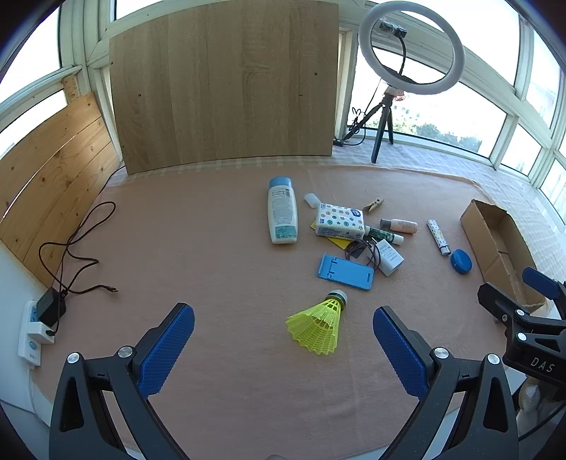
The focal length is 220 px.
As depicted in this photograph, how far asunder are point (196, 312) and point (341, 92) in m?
0.605

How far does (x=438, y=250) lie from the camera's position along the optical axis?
328 mm

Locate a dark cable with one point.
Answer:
[69,243]

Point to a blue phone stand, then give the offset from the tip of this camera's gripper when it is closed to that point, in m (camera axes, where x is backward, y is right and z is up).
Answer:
(345, 271), offset (-0.164, 0.086, -0.008)

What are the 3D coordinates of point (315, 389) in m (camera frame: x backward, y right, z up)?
(-0.201, 0.034, -0.166)

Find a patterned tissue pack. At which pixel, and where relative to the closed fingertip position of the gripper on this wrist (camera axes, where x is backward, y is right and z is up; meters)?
(340, 220), offset (-0.193, 0.085, 0.066)

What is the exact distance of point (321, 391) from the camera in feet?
0.653

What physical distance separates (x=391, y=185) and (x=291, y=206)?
0.844 ft

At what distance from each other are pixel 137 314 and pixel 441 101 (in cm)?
103.4

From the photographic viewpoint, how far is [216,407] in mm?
182

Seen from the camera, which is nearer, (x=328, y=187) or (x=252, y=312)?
(x=252, y=312)

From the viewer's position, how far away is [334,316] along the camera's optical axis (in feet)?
0.704

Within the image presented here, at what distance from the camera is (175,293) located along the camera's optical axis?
0.889 feet

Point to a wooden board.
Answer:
[226, 81]

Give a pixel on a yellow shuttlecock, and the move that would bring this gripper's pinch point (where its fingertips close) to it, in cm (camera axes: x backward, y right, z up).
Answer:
[317,326], offset (-8.1, 3.4, -5.4)

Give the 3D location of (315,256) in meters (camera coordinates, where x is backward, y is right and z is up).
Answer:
(-0.318, 0.045, -0.022)

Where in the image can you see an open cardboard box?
[495, 244]

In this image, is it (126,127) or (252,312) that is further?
(126,127)

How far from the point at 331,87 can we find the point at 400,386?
56.7 centimetres

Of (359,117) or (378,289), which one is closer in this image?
(378,289)

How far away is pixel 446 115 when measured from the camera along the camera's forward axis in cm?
55.4

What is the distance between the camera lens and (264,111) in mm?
426

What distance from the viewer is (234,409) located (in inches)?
7.18
